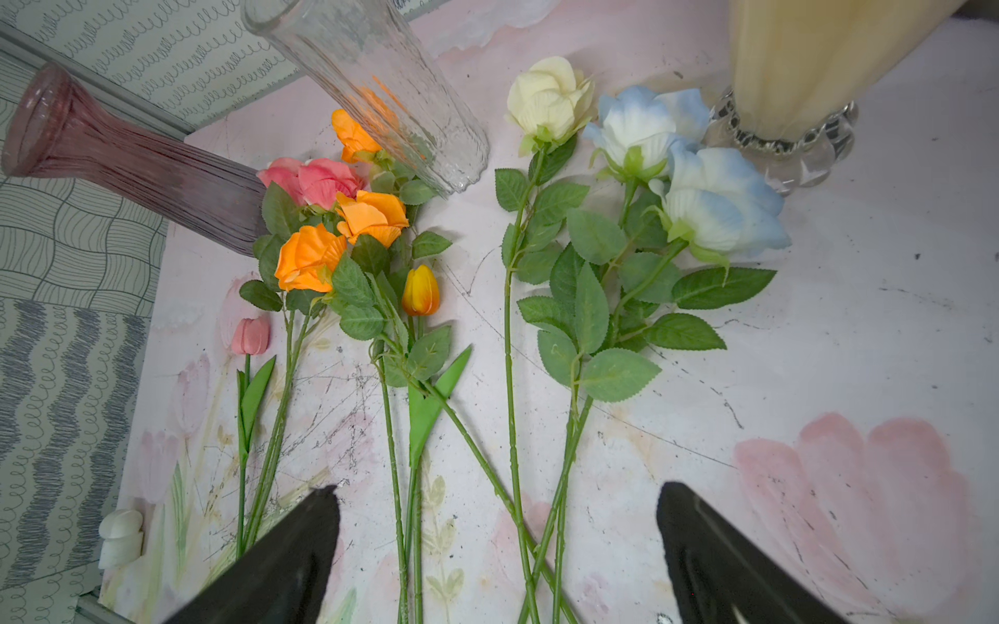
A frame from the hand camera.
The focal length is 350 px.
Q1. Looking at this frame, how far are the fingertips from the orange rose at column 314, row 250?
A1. Approx. 0.302 metres.

